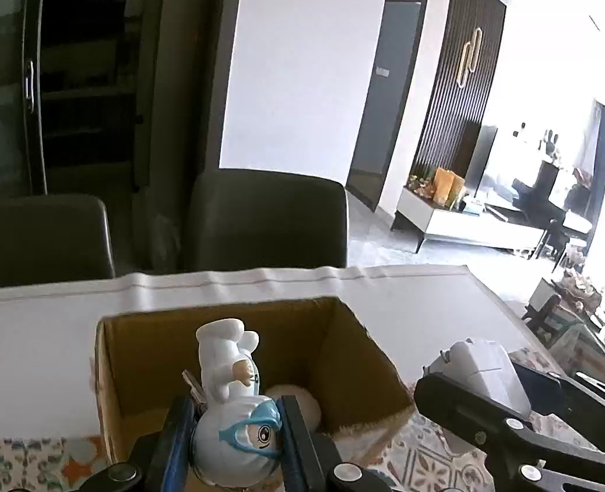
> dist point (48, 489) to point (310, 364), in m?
~0.323 m
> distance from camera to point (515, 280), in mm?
Somewhere near 2840 mm.
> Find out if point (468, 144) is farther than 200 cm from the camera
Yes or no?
yes
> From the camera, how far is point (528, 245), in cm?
The depth is 333.5 cm.
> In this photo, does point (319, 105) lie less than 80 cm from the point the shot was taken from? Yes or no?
no
